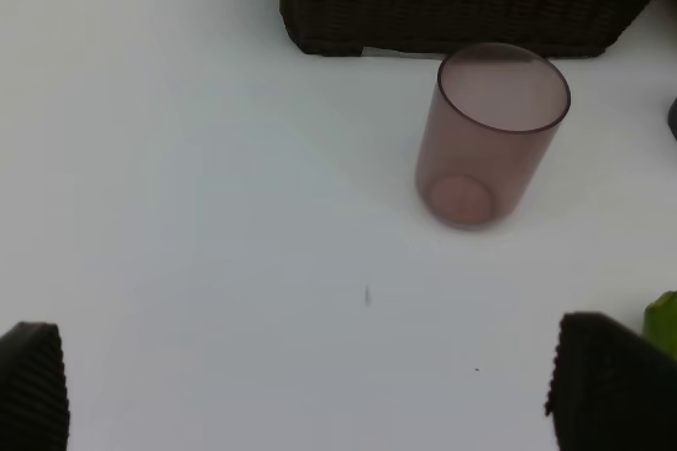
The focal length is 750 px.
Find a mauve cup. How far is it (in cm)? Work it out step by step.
Location: (499, 105)
Edge pixels: (435, 215), (524, 50)
Span in pixels = √((524 − 435)² + (215 − 50)²) = 187 px
True span ≈ 10.5 cm
Distance from the camera = focal length × true span ÷ span in pixels = 750 × 10.5 ÷ 187 = 42.1 cm
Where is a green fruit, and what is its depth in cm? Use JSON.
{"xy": [659, 334], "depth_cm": 38.4}
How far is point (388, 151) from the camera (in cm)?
48.4
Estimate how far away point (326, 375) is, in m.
0.38
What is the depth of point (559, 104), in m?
0.39
